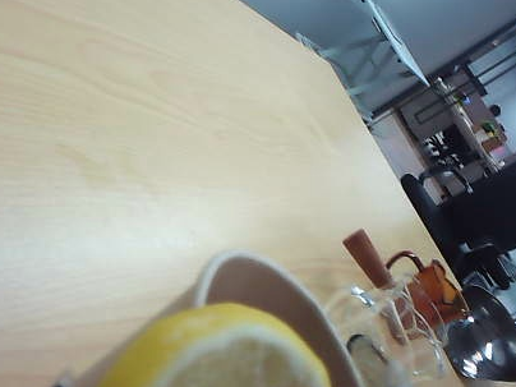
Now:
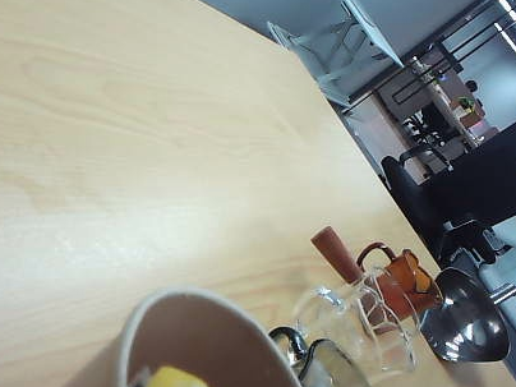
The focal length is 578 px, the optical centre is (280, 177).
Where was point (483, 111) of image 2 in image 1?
[505, 136]
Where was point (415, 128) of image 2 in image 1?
[435, 149]
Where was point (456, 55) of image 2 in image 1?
[481, 79]
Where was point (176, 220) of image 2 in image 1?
[215, 209]
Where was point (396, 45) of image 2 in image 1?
[422, 64]
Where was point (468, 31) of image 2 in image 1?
[494, 56]
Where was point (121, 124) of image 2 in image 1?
[167, 111]
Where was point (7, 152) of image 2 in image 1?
[62, 126]
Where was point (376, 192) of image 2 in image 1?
[401, 204]
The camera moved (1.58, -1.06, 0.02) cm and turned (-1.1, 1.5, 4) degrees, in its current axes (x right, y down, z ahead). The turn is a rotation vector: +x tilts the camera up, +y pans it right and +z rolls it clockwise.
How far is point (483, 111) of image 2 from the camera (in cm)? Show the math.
Match in image 1: (505, 136)
Lens distortion: small
With the camera's turn undone = (505, 136) rotated by (1.1, -1.5, -4) degrees = (484, 110)
Shift in x = 484 − 483 = 1 px, too small to triangulate
Depth ≈ 521.7 cm
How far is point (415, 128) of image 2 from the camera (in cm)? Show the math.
Match in image 1: (435, 149)
Lens distortion: small
With the camera's turn undone = (435, 149) rotated by (1.1, -1.5, -4) degrees = (416, 128)
Shift in x = 416 − 415 = 1 px, too small to triangulate
Depth ≈ 562.5 cm
